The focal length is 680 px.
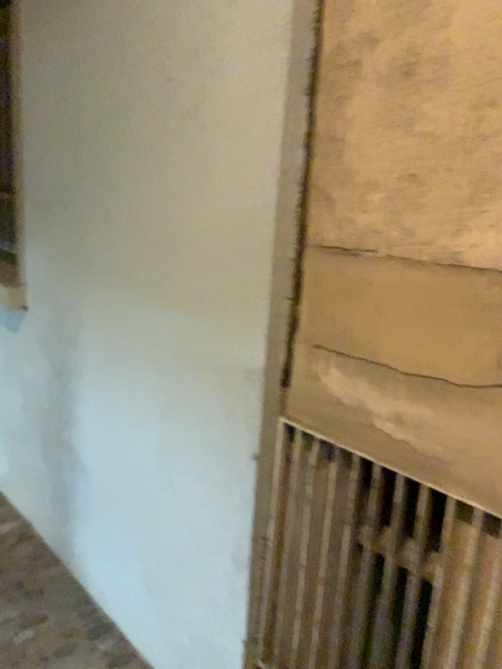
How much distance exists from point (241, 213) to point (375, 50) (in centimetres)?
42

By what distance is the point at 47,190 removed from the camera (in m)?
2.58

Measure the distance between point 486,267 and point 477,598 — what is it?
0.55 metres

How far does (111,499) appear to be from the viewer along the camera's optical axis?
2.23 m

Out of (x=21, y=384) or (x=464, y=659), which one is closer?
(x=464, y=659)

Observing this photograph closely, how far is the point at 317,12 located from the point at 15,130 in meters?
2.12

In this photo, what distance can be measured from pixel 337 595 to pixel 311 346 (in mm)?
518

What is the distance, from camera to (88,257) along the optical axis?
224 cm

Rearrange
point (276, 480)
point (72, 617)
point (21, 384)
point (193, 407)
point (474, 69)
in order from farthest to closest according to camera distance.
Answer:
point (21, 384) → point (72, 617) → point (193, 407) → point (276, 480) → point (474, 69)

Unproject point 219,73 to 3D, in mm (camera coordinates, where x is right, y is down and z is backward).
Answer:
(-69, -564, -1493)

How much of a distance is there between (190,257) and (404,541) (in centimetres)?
82

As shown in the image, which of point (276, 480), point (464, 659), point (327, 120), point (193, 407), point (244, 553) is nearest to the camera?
point (464, 659)

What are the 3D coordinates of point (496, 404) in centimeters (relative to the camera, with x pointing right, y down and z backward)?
(39, 11, -108)

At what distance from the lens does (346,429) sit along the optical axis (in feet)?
4.37

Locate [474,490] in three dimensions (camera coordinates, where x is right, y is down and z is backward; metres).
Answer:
(0.37, 0.26, -1.12)

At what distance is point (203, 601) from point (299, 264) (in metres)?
0.93

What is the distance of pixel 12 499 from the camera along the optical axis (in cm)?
316

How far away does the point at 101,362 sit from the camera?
7.25ft

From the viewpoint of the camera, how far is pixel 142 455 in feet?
6.53

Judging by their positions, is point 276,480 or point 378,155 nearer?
point 378,155

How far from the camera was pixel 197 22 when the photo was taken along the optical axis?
1.55 meters

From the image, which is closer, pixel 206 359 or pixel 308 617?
pixel 308 617

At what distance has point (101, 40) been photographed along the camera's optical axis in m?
2.03
